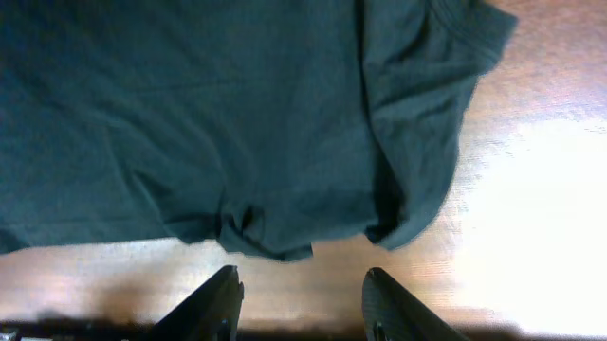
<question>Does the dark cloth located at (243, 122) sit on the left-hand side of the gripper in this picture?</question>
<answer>yes</answer>
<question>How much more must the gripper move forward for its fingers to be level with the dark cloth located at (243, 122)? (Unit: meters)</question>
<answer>0.195</answer>
